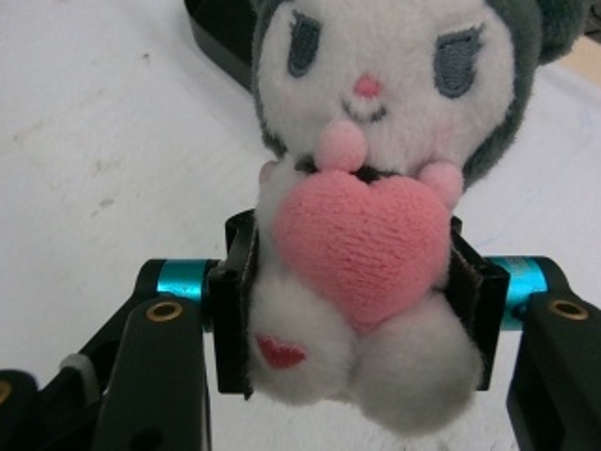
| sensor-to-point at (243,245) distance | 3.5 inches |
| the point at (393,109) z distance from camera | 3.0 inches |
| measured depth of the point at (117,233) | 10.0 inches |
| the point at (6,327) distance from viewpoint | 8.9 inches |
